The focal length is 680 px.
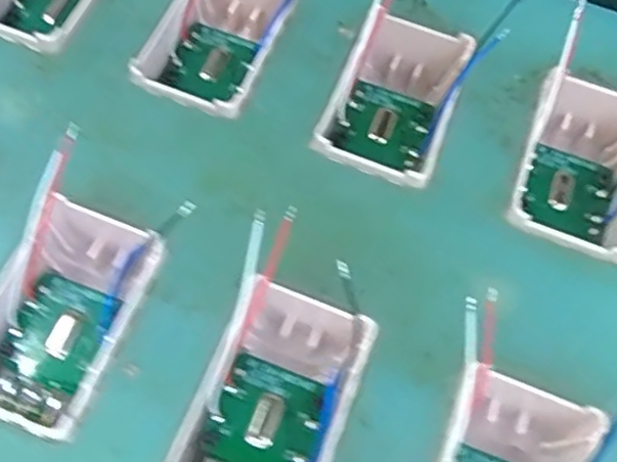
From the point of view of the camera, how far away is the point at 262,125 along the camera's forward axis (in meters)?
0.11

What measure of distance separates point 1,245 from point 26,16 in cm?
5.1

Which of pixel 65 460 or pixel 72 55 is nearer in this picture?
pixel 65 460

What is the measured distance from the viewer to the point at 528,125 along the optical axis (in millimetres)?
115

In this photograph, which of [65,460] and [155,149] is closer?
[65,460]

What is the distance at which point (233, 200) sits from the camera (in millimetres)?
103

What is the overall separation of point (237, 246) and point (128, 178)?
0.068 feet

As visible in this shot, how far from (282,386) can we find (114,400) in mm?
25

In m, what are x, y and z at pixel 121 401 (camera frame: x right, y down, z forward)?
(-0.025, 0.022, 0.087)

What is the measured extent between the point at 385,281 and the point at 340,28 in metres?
0.05

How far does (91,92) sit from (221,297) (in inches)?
1.65

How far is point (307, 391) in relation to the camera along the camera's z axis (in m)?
0.10

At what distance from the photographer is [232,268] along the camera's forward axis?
0.321 ft

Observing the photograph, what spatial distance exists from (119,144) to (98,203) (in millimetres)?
11

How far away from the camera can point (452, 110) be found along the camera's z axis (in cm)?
11.4

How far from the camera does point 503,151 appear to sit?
0.11 metres

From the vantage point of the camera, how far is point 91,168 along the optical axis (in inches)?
4.05

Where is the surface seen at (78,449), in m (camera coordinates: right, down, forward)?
(-0.029, 0.028, 0.084)

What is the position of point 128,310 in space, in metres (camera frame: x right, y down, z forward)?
(-0.025, 0.011, 0.092)

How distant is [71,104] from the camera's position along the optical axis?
10.7cm

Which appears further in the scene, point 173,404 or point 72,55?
point 72,55
